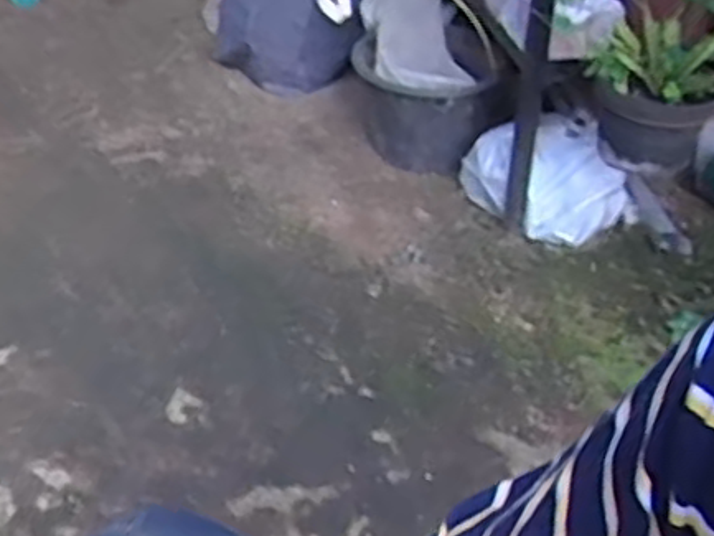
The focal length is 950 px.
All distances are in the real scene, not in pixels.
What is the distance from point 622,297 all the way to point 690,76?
382 millimetres

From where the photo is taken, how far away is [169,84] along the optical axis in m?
2.00

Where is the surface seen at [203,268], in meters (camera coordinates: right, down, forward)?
(-0.248, 0.000, 1.545)

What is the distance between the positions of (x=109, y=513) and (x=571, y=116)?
3.257 feet

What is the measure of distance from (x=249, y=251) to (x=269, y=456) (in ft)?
1.49

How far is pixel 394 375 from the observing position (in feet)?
4.36

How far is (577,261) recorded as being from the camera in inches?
62.16

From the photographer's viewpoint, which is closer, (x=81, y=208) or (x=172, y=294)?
(x=172, y=294)

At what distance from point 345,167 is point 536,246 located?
430mm

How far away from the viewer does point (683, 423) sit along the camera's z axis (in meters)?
0.30

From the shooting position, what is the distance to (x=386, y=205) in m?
1.71

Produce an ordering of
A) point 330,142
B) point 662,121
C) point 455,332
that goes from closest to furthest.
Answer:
point 662,121 < point 455,332 < point 330,142

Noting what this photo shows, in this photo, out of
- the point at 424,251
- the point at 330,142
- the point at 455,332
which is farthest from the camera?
the point at 330,142

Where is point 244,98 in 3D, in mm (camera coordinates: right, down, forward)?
(-238, -361, 2013)

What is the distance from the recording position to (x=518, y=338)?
4.637 ft

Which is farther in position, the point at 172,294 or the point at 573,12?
the point at 172,294

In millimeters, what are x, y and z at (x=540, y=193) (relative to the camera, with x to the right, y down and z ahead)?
(309, -125, 1596)

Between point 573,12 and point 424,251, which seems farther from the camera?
point 424,251

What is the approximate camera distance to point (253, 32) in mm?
1962

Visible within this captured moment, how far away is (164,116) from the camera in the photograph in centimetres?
192.4

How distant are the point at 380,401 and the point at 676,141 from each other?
21.17 inches

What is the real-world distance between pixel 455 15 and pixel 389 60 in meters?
0.14

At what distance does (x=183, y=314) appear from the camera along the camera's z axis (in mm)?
1423
